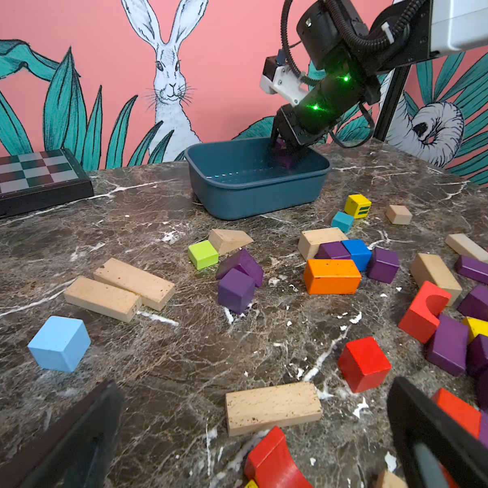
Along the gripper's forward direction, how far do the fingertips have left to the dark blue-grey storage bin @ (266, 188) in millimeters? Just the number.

343

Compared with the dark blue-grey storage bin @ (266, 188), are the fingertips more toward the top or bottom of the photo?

bottom

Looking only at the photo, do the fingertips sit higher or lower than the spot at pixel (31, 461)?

higher

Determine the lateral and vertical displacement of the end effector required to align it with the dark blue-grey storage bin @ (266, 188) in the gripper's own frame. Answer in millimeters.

right: 21, down: 40

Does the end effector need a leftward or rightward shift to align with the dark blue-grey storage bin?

right

